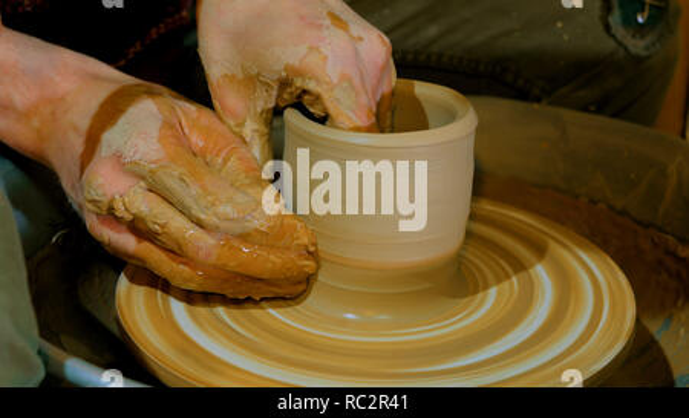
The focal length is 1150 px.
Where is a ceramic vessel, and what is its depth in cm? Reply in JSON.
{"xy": [411, 144], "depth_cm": 61.4}
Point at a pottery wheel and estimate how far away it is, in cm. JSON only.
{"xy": [401, 319], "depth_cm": 65.5}
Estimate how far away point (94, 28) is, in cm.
87.0
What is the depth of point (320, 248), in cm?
65.7
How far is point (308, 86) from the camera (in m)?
0.666
